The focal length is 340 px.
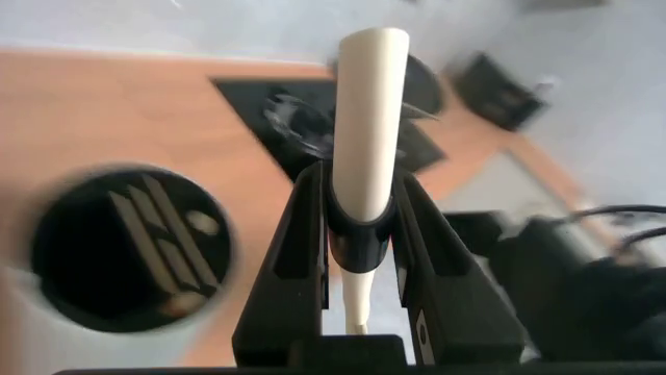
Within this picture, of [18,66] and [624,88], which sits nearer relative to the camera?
[18,66]

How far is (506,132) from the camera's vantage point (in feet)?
4.573

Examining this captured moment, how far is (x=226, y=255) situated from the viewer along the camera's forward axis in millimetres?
258

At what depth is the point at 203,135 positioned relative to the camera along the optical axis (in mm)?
589

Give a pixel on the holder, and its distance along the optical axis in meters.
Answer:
[131, 245], 0.228 meters

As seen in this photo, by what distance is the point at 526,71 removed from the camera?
1.318 meters

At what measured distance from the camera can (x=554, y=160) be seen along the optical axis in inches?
51.10

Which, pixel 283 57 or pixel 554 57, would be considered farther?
pixel 554 57

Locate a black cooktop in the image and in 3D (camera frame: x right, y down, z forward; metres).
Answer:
[291, 115], at (-0.089, -0.171, 0.762)

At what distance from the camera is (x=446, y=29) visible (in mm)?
1227

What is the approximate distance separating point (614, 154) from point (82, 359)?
1499 millimetres

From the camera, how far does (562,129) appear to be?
4.150 feet

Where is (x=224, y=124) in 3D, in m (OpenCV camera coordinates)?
(-0.202, -0.125, 0.637)

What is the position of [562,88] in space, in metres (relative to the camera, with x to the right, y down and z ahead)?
(0.871, -0.388, 1.260)

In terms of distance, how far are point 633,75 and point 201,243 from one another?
1447 millimetres

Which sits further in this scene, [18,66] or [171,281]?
[18,66]

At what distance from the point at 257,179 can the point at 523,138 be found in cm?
123.5

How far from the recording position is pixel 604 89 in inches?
46.18

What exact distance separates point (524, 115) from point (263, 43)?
3.339ft
